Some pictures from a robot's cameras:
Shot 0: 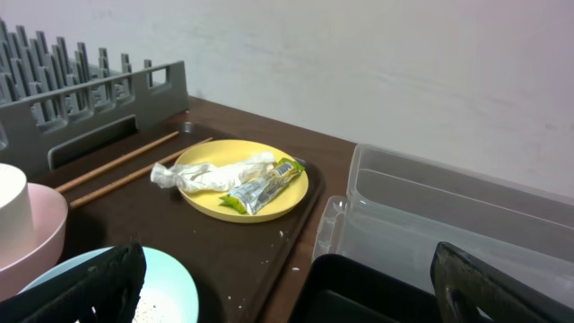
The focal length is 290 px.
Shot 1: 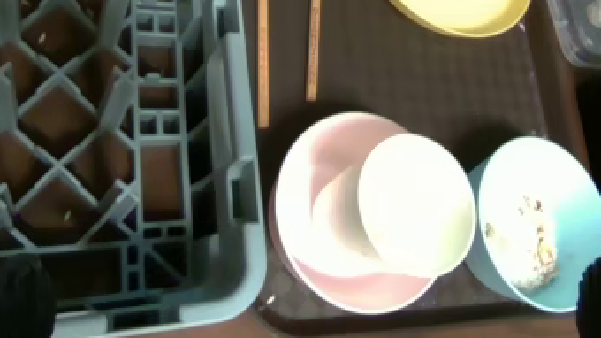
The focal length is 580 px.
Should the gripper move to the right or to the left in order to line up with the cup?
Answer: Right.
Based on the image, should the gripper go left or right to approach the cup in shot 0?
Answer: Left.
